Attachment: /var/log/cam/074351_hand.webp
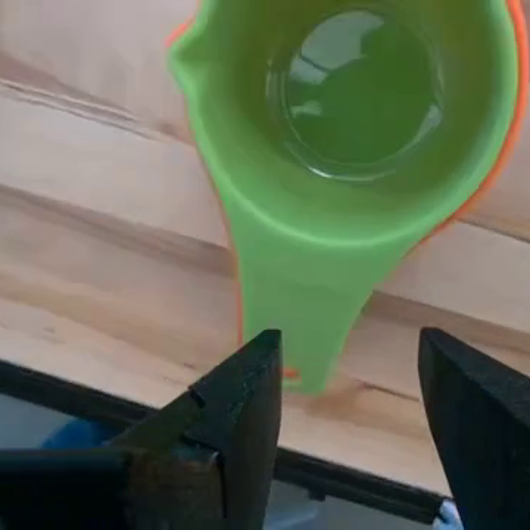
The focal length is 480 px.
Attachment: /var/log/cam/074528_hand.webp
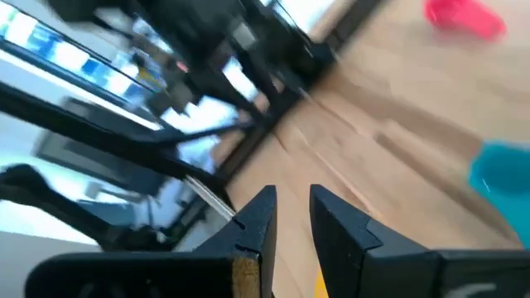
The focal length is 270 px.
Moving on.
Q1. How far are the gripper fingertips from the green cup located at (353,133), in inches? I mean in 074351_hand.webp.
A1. Around 3.6 inches, I'd say.

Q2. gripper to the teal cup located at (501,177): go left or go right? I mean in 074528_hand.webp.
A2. That's right.

